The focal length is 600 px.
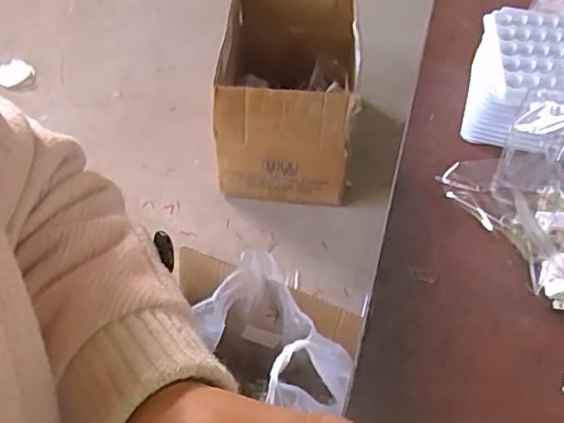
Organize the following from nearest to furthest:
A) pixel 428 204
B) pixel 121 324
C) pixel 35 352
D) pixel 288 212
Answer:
pixel 35 352, pixel 121 324, pixel 428 204, pixel 288 212

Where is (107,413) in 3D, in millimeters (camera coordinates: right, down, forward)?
(-72, 84, 251)

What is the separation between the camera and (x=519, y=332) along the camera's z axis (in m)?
0.384

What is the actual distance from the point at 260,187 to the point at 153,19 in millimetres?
727

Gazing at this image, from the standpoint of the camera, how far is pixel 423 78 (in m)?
0.540

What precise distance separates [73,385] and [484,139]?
1.149ft

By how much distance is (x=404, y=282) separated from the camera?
401mm

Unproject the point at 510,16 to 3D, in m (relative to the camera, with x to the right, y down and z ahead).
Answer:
(0.174, -0.148, 0.459)

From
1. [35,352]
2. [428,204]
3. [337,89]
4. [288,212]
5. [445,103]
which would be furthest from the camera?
[288,212]

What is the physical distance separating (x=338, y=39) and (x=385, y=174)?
356mm

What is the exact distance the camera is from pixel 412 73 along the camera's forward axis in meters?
1.605

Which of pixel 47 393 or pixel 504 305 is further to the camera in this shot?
pixel 504 305

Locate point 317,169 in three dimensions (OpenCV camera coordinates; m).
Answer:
(0.072, -0.086, 1.225)

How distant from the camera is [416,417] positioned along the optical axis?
0.354 metres

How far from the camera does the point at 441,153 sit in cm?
47.5

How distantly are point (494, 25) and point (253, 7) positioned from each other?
995 millimetres

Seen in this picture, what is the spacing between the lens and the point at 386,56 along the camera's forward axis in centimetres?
166.2

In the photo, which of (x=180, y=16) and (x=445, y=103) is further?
(x=180, y=16)

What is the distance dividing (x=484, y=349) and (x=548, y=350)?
0.131 feet

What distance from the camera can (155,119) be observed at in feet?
4.990

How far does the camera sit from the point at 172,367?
0.840 ft

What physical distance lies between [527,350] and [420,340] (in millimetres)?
68

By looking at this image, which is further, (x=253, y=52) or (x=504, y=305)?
(x=253, y=52)
